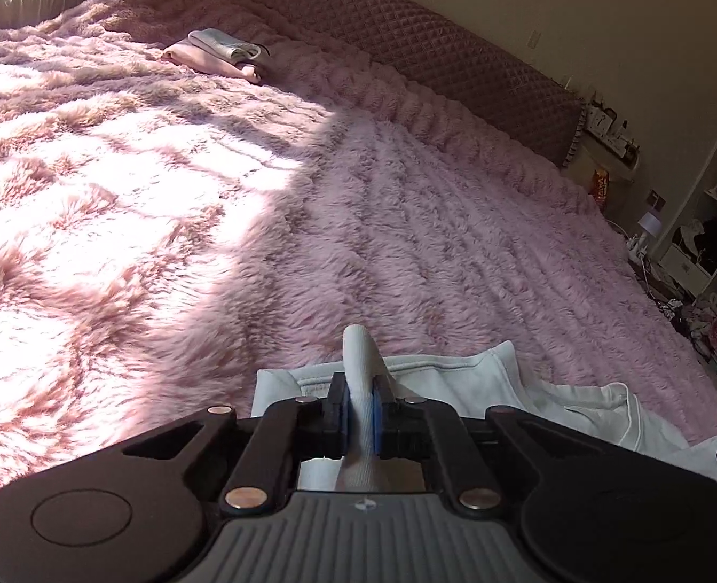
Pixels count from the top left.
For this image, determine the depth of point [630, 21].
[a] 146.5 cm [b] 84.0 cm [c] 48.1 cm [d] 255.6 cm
a

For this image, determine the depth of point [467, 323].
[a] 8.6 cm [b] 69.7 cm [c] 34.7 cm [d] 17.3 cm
c

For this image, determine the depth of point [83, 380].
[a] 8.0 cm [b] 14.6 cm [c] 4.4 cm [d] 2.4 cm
b

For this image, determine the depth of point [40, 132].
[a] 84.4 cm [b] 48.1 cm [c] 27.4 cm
c

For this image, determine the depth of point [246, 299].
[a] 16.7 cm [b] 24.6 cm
b

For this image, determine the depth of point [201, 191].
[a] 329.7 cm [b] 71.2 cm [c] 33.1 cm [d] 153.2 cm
c

